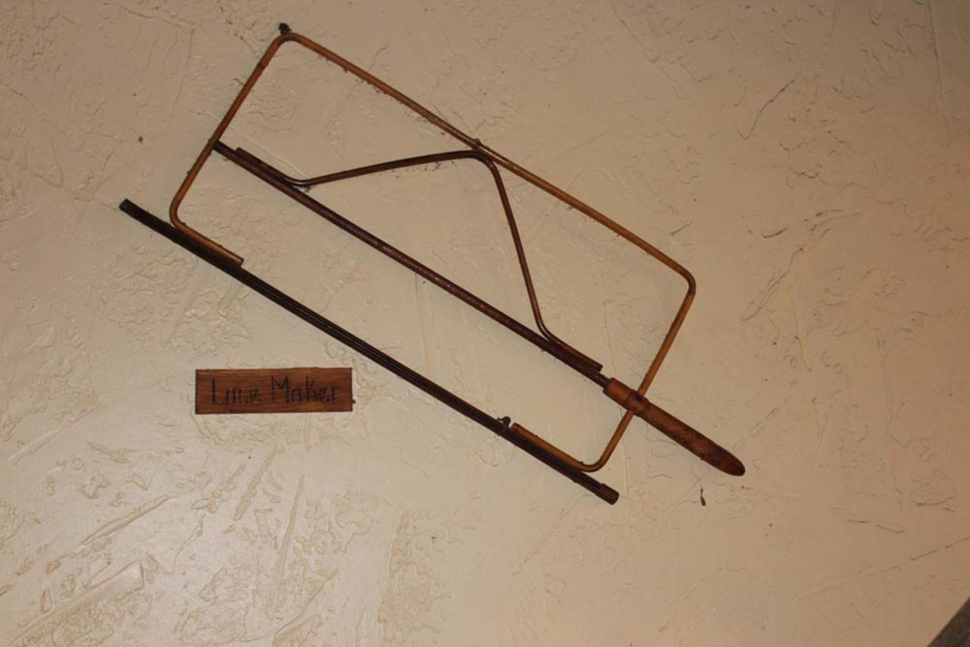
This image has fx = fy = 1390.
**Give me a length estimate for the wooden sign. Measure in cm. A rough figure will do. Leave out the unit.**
13

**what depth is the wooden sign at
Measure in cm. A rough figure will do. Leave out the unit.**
115

